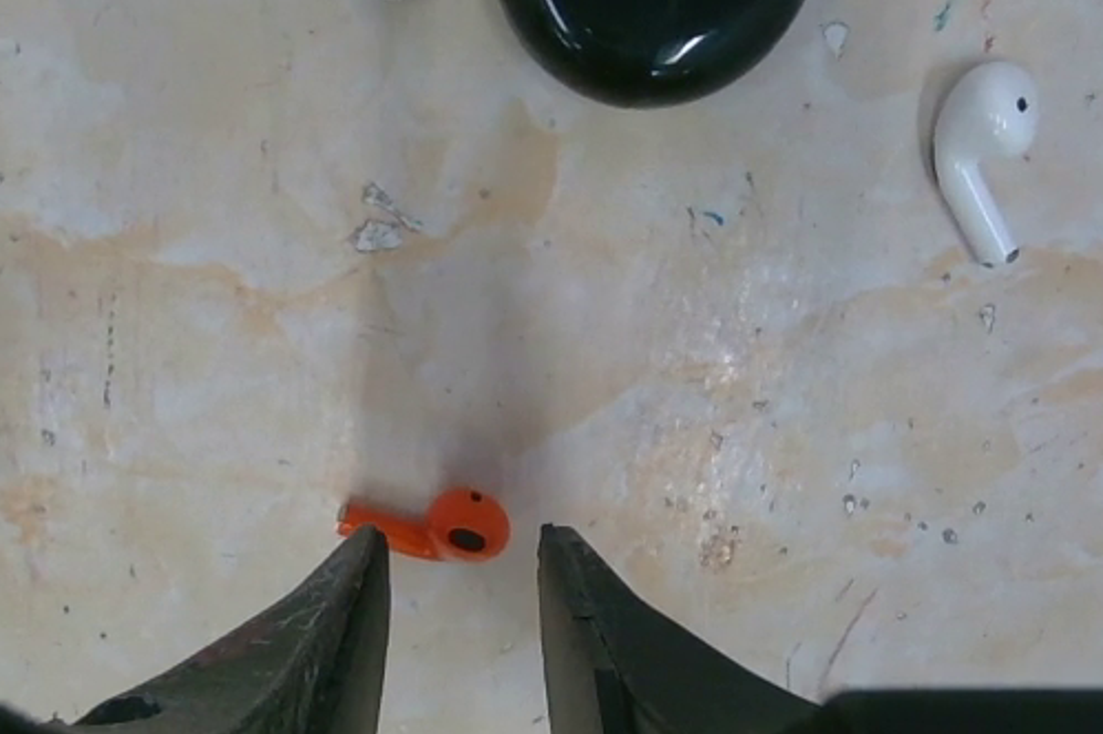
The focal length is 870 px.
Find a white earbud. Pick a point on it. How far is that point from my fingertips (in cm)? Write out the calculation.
Where the fingertips would meet: pixel (468, 540), depth ≈ 14.9 cm
White earbud: pixel (989, 116), depth ≈ 13.9 cm
Ahead = object depth - fingertip depth = 13.9 - 14.9 = -1.0 cm
Right of the fingertips ≈ 8.5 cm
Down from the fingertips ≈ -7.0 cm
Total distance = √(ahead² + right² + down²) = √((-1.0)² + 8.5² + (-7.0)²) = 11.1 cm
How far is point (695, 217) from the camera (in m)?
0.151
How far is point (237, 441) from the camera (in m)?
0.163
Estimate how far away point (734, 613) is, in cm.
17.1
